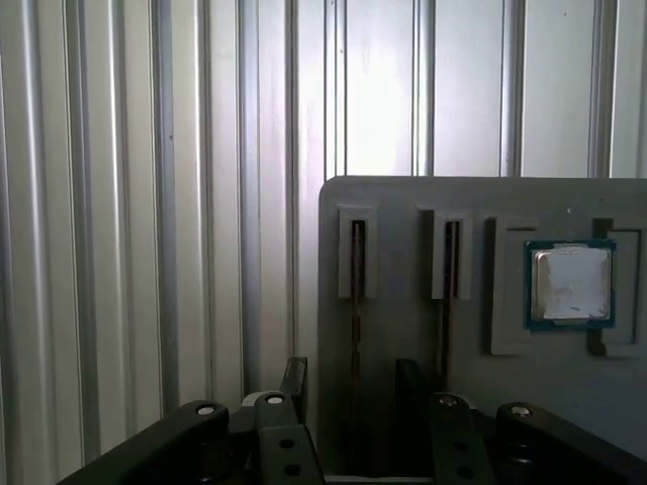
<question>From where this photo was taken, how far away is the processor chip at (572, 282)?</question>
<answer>roughly 6.3 inches</answer>
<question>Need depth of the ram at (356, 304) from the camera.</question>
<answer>roughly 6.6 inches</answer>
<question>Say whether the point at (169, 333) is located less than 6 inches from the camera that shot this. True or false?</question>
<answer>false</answer>
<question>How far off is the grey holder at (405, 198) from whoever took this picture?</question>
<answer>roughly 6.8 inches</answer>
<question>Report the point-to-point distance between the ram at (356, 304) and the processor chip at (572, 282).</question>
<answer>roughly 3.5 inches</answer>
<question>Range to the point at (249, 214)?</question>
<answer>roughly 7.2 inches</answer>
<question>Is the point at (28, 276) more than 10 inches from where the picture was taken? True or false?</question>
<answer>false</answer>
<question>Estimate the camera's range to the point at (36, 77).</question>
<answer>roughly 7.1 inches</answer>
